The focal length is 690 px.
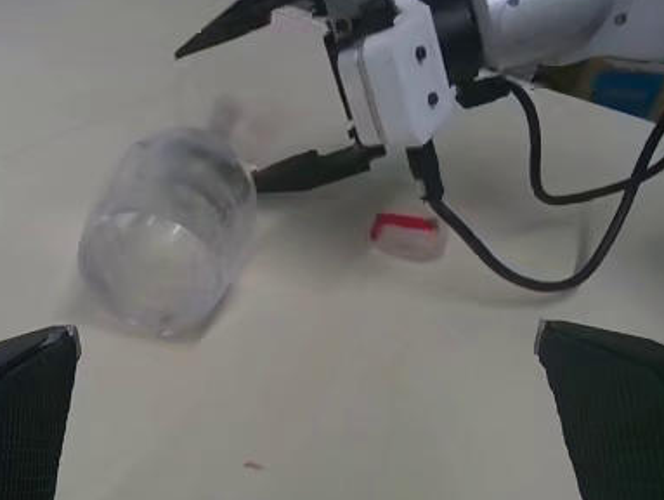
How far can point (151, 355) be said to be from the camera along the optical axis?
26.5 centimetres

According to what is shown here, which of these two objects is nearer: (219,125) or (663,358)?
(663,358)

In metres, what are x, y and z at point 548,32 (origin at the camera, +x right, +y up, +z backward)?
(0.094, 0.095, -0.314)

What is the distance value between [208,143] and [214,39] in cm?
6.7

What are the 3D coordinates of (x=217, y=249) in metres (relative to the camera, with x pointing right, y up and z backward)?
(-0.046, 0.000, -0.275)

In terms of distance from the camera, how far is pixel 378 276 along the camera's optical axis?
13.33 inches

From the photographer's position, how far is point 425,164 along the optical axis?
0.304 m

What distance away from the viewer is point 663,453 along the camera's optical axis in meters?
0.077

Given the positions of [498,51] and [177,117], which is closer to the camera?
[498,51]

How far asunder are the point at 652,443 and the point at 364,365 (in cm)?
21.0

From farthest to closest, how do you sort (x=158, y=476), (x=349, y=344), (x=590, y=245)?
(x=590, y=245) > (x=349, y=344) > (x=158, y=476)

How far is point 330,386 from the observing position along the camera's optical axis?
0.895 ft

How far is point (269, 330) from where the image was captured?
29.2 centimetres

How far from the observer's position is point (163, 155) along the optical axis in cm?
29.1

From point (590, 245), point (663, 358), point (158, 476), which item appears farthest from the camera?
point (590, 245)

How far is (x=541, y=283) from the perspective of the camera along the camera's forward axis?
347mm

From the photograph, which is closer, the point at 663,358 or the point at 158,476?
the point at 663,358

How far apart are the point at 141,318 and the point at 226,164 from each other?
78 mm

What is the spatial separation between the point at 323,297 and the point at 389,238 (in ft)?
0.216

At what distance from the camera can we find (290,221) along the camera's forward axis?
365 mm

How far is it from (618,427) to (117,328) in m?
0.224

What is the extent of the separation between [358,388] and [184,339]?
0.073 meters

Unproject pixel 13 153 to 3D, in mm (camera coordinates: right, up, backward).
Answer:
(-178, 54, -368)
